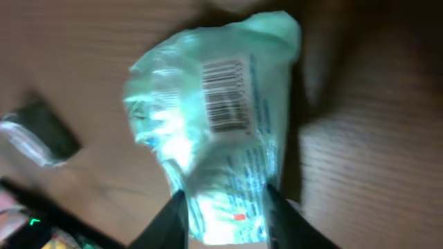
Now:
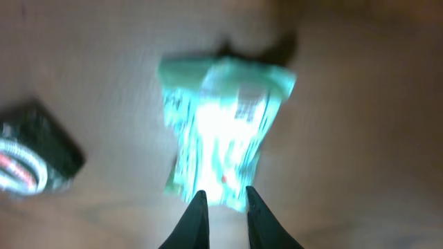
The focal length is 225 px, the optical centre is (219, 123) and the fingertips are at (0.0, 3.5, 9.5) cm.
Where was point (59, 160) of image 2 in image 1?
[53, 142]
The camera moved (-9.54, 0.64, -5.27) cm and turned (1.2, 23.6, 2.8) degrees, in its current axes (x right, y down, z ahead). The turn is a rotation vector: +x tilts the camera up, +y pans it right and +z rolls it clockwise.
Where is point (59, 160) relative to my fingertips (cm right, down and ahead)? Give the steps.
Same point in image 1: (53, 142)
Lens distortion: small
Corrected for the turn = (53, 142) rotated by (-1.2, -23.6, -2.8) degrees = (-170, 176)
Disparity in x = -170 - 59 = -229 px
Pixels from centre = -170 - 219 = -389 px
Depth = (focal length * move right - pixels from centre * move ahead) / disparity = (225 * (-9.54) - (-389) * (-5.27)) / (-229) = (-2146.5 - 2050.03) / (-229) = -4196.53 / (-229) = 18.3 cm
Right of the camera = (x - centre x) * depth / focal length = (59 - 219) * 18.3 / 225 = -13.0 cm
Down from the camera = (y - centre y) * depth / focal length = (160 - 123) * 18.3 / 225 = 3.0 cm
Offset = (right, down, depth) - fingertips = (-13.0, 3.0, 18.3) - (0.0, 3.5, 9.5) = (-13.0, -0.5, 8.8) cm
Would the fingertips close on that exact spot? no
